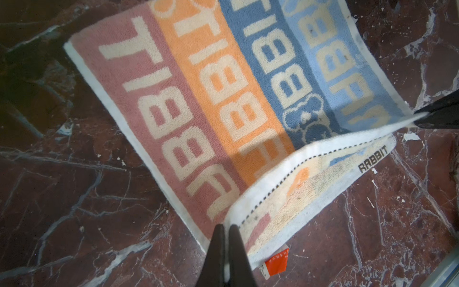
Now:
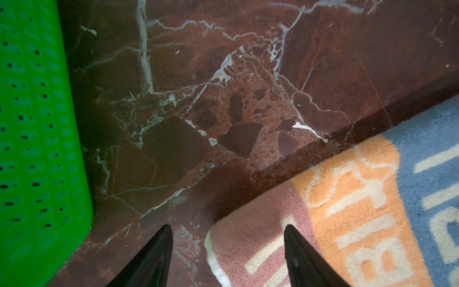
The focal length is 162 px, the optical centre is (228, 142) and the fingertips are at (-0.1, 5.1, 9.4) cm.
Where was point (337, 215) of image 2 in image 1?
[186, 36]
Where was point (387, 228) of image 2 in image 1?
[223, 48]
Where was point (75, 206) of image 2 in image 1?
out of view
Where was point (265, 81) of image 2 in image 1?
out of view
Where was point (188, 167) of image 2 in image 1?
[62, 7]
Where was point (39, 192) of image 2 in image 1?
out of view
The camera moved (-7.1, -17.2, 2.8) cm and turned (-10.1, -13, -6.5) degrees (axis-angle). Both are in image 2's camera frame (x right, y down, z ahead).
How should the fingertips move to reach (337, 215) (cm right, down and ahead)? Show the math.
Same point in image 1: (186, 36)
Lens distortion: small
With the camera's turn undone = (186, 36) rotated by (10.1, 13, 6.5) degrees = (236, -10)
Parallax in y = -10 - 215 = -225 px
Pixels from centre = -10 - 142 = -152 px
Depth = (focal length · move down - pixels from centre · move ahead) / parallax = (162 · (-17.2) - (-152) · 2.8) / (-225) = (-2786.4 - (-425.6)) / (-225) = -2360.8 / (-225) = 10.5 cm
Right of the camera ≈ 7.1 cm
Down from the camera ≈ 4.4 cm
Offset = (right, down, depth) - fingertips = (7.1, 4.4, 10.5) - (-0.1, 5.1, 9.4) = (7.2, -0.7, 1.1) cm
Between the fingers? no
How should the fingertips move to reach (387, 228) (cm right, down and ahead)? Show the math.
Same point in image 1: (223, 48)
Lens distortion: small
With the camera's turn undone = (223, 48) rotated by (10.1, 13, 6.5) degrees = (276, 4)
Parallax in y = 4 - 228 = -224 px
Pixels from centre = 4 - 142 = -138 px
Depth = (focal length · move down - pixels from centre · move ahead) / parallax = (162 · (-17.2) - (-138) · 2.8) / (-224) = (-2786.4 - (-386.4)) / (-224) = -2400 / (-224) = 10.7 cm
Right of the camera ≈ 10.5 cm
Down from the camera ≈ 5.3 cm
Offset = (right, down, depth) - fingertips = (10.5, 5.3, 10.7) - (-0.1, 5.1, 9.4) = (10.6, 0.2, 1.3) cm
Between the fingers? no
